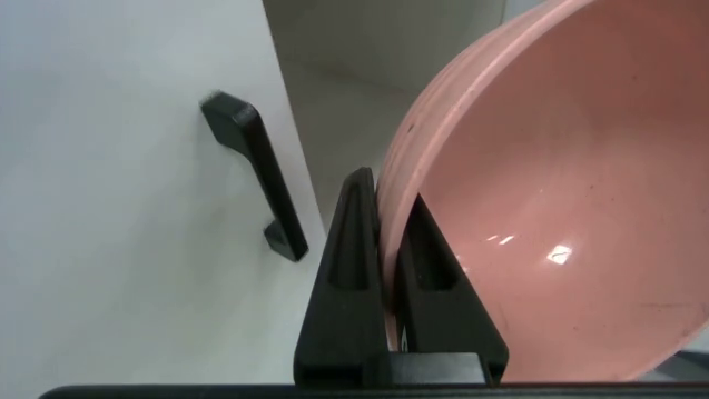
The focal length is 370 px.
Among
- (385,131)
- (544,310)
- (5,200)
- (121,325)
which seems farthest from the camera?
(385,131)

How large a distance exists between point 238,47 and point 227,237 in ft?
0.25

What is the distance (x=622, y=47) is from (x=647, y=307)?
111 mm

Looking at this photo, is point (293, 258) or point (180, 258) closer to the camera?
point (180, 258)

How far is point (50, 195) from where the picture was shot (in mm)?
93

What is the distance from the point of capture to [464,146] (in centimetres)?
14.3

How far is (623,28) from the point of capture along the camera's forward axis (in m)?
0.12

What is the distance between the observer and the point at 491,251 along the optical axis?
0.17m

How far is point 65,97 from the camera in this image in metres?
0.09

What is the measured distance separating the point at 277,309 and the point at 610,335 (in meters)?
0.17

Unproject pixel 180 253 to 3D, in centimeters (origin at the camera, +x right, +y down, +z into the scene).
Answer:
(-6.6, 2.1, 13.7)

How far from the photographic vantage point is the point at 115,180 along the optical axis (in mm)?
106

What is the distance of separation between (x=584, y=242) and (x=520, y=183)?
4.3 cm

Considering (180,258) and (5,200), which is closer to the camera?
(5,200)

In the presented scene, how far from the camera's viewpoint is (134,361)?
137mm

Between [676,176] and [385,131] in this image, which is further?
[385,131]

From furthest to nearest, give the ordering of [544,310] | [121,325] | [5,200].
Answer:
[544,310] > [121,325] > [5,200]

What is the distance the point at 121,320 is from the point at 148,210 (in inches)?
1.64

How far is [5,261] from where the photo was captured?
90 mm

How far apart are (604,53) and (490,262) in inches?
3.69

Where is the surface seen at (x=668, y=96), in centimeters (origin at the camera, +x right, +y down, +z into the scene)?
(11.5, -3.8, 13.3)

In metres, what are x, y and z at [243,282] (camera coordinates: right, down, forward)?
(-0.054, 0.041, 0.177)

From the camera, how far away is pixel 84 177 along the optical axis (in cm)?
9.8
